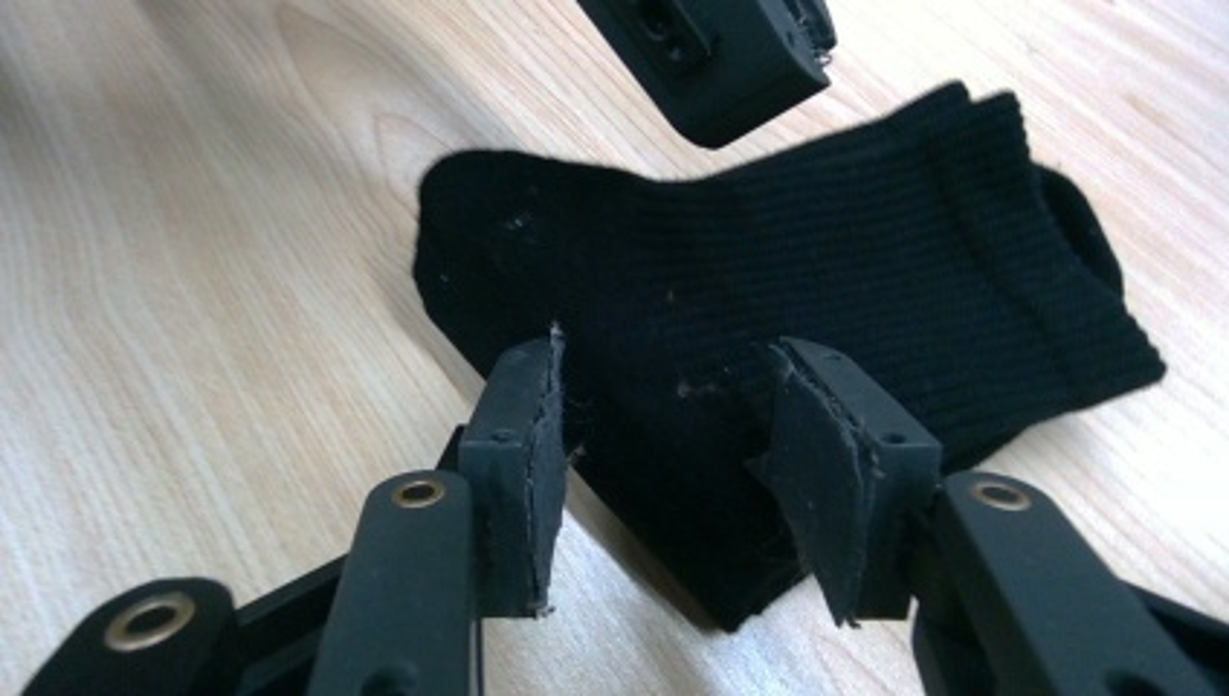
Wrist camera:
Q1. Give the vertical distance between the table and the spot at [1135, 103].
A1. Approximately 0 millimeters.

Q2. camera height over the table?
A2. Approximately 126 millimeters.

